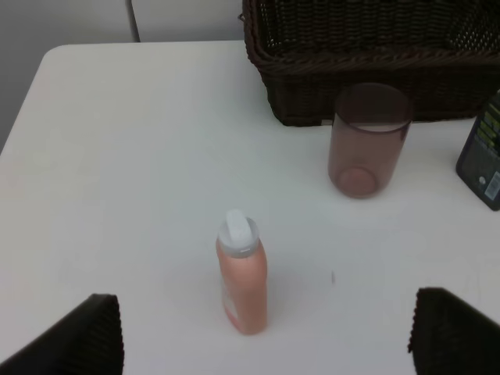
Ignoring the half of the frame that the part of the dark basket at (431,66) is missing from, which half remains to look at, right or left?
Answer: Right
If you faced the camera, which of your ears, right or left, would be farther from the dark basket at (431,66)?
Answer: Right
